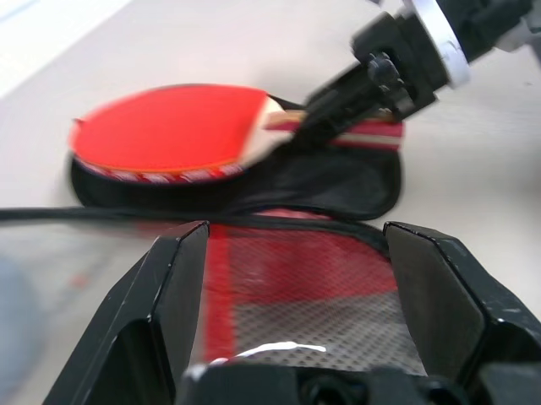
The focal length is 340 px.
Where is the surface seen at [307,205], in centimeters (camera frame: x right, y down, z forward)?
(2.4, 0.1, 22.3)

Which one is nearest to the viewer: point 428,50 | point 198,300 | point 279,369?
point 279,369

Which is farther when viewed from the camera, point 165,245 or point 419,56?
point 419,56

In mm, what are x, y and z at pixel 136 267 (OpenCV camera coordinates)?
(-28, 13, 69)

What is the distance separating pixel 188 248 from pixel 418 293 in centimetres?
5.7

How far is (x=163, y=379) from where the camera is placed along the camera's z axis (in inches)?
2.53

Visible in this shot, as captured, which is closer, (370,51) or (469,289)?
(469,289)

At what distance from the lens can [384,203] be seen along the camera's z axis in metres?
0.240

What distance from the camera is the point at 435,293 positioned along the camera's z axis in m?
0.073

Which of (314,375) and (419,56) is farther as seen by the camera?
(419,56)

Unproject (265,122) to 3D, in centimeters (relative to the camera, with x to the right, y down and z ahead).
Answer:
(-0.4, -5.8, 23.7)

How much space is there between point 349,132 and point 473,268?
177 mm

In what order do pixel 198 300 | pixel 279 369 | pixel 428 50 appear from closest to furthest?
pixel 279 369 → pixel 198 300 → pixel 428 50

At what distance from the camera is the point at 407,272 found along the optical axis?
0.089 metres

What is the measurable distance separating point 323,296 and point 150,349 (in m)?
0.133

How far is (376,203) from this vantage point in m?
0.238

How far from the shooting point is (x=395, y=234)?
0.099 meters

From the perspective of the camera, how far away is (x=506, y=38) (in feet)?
0.593

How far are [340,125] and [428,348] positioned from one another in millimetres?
168

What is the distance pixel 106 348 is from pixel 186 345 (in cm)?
2.2

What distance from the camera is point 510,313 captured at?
2.33 inches

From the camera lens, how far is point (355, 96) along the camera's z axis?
201 mm

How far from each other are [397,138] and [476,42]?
7.3 centimetres
